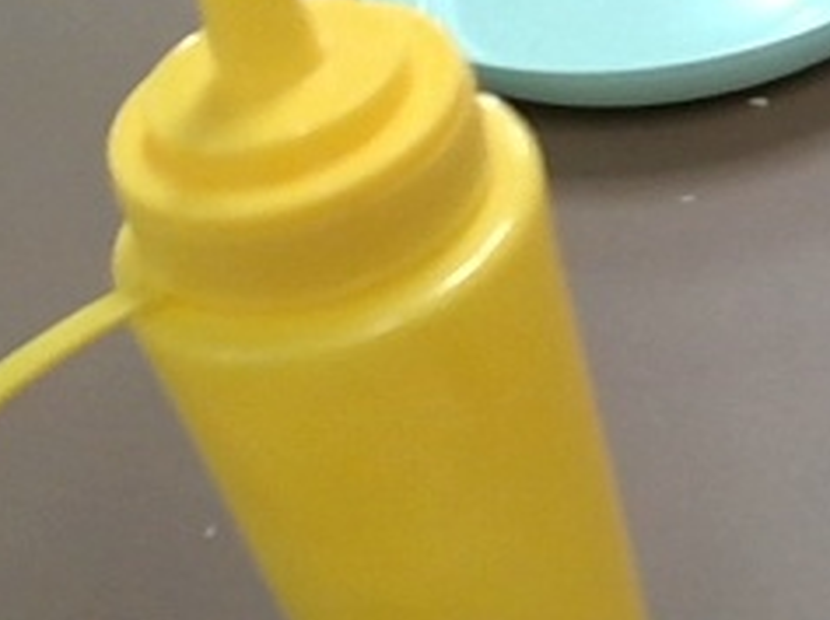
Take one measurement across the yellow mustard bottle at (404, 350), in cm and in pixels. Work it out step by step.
Physical span: about 4.2 cm
Edges: (203, 456), (560, 270)
Span in the image = sqrt((560 - 203)^2 + (456 - 270)^2) = 403 px
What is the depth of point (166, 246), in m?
0.129
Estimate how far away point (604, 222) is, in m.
0.341
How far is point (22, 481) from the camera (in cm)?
31.4
